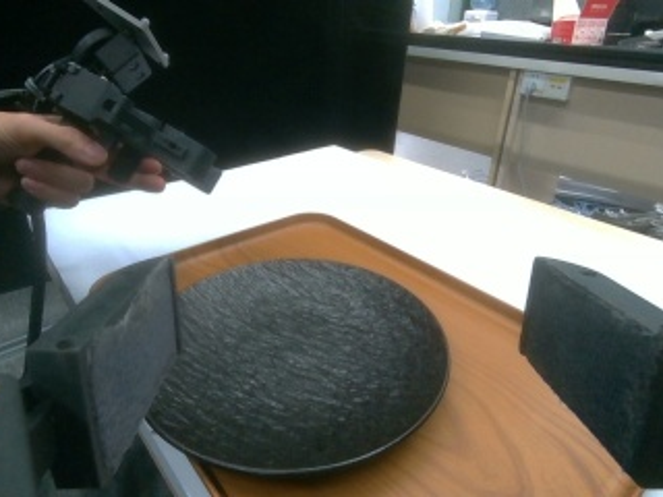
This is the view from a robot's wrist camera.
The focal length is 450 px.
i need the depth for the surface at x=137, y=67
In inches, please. 13.8 in.
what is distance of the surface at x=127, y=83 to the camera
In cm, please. 35.0 cm.
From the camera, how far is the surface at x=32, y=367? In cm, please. 5.9 cm.
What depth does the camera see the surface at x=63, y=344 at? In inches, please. 2.4 in.
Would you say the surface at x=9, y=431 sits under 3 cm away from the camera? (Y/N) N.
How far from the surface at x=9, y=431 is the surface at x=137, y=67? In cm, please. 36.3 cm.
